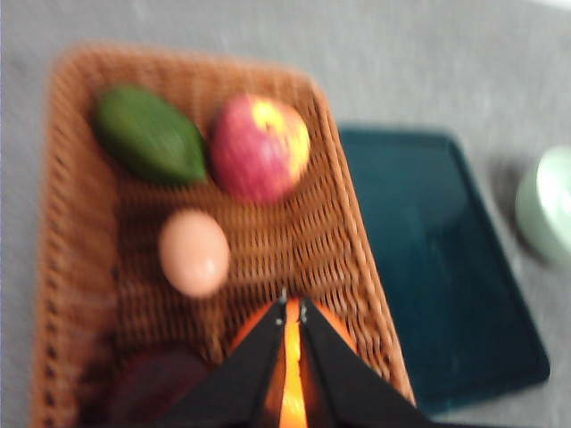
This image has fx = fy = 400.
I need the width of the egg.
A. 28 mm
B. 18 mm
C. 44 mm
C. 44 mm
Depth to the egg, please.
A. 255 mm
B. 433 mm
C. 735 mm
A. 255 mm
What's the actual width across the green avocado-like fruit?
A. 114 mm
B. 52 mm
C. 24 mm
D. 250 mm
B. 52 mm
